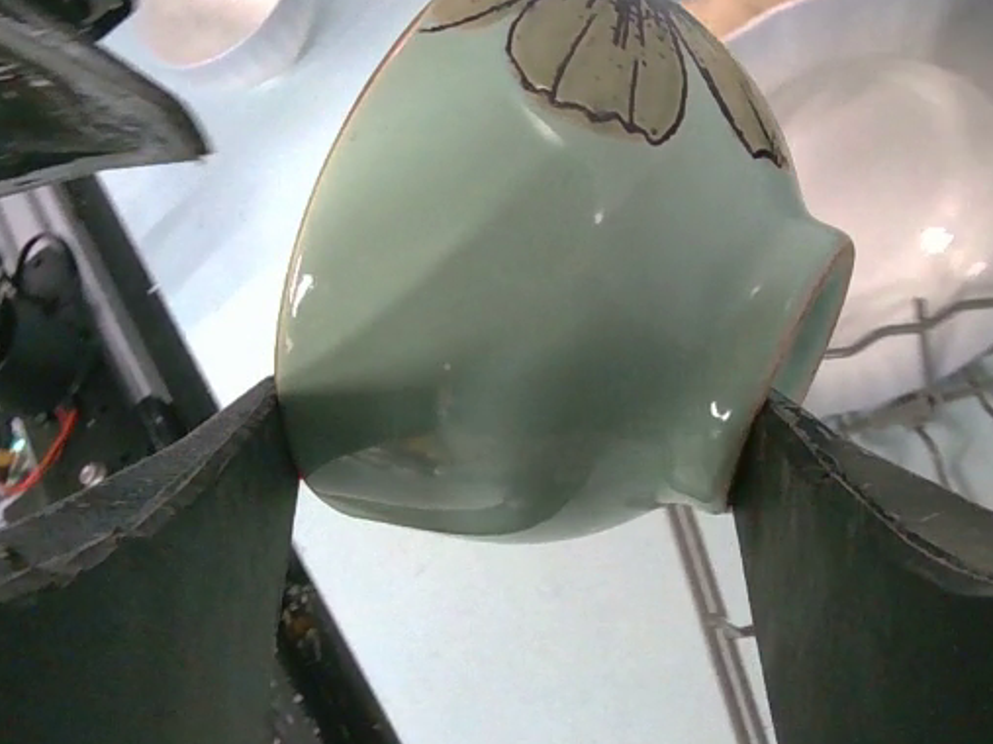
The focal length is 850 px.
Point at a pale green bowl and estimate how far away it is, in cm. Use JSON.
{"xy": [567, 271], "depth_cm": 11.8}
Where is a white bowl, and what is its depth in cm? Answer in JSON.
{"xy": [925, 77], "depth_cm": 28.1}
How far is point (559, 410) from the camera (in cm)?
12.2
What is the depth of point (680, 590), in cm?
37.4
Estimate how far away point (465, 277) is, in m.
0.12
